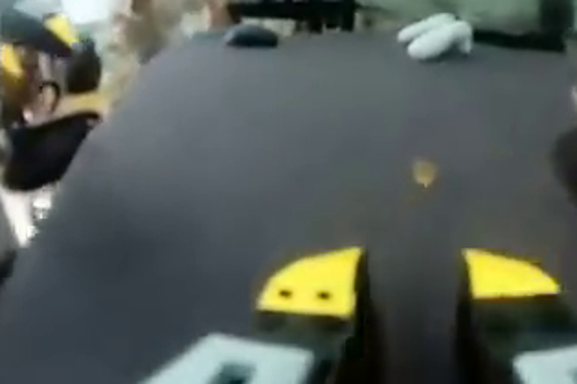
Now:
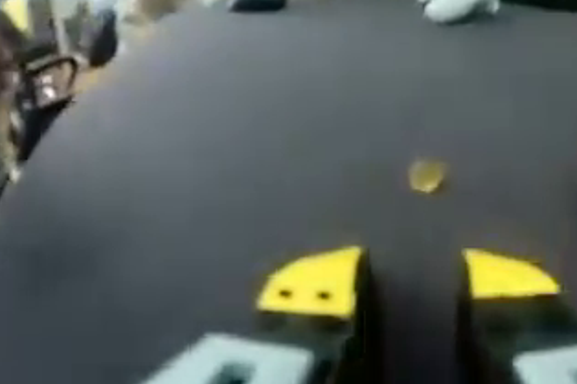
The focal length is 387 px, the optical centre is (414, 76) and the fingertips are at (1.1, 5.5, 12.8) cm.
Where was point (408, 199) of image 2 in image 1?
[401, 205]
